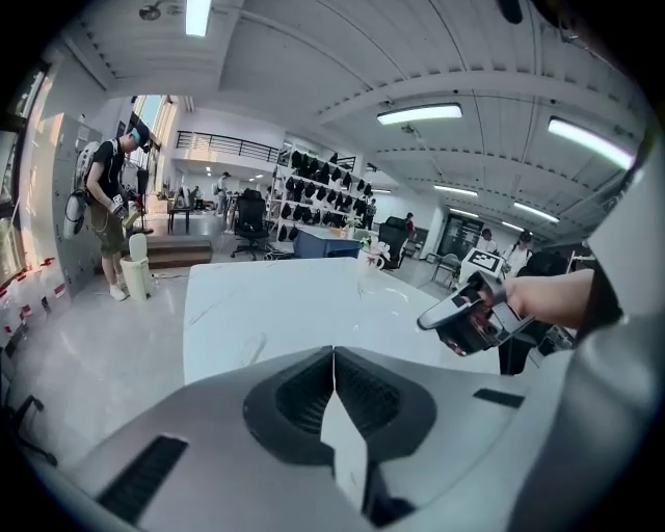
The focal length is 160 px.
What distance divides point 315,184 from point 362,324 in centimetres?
273.3

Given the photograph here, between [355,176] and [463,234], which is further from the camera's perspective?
[463,234]

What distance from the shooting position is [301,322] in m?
0.294

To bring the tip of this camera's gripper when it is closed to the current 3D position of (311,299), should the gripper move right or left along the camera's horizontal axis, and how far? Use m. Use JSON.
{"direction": "left", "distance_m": 0.056}

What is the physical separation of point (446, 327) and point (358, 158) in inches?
175.15

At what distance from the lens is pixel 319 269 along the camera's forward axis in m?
0.570

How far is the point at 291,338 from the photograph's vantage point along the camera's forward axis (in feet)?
0.825

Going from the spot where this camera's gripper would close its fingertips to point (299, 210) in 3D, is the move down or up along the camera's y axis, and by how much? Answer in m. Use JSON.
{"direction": "up", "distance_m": 1.062}

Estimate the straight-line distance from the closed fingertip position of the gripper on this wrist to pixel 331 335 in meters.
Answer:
0.184

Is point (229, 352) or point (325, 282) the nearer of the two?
point (229, 352)

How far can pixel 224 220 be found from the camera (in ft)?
13.948

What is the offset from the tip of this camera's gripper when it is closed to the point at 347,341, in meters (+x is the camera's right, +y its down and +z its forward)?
(0.023, 0.080, 0.162)

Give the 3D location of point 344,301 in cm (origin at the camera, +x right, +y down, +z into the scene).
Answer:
(3.5, 8.5, 39.8)

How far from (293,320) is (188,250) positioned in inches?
103.10

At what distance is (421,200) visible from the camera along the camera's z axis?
15.514 ft

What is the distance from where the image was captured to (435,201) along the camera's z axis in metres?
4.479

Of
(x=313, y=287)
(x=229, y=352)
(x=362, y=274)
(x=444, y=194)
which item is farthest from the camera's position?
(x=444, y=194)

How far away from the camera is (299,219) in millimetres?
2656

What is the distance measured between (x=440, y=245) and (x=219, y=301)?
22.559 ft

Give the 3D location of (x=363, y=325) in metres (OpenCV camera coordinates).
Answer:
(0.069, 0.122, 0.322)

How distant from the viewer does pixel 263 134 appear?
219.66 inches

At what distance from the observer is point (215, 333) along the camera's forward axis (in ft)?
0.695

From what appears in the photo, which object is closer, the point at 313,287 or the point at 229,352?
the point at 229,352

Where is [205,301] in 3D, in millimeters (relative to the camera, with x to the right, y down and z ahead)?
(-258, 67, 268)

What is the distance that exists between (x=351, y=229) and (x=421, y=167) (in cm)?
345.6

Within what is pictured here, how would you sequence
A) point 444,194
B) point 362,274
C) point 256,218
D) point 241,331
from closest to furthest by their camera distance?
point 241,331
point 362,274
point 256,218
point 444,194

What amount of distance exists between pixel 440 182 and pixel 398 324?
18.533 feet
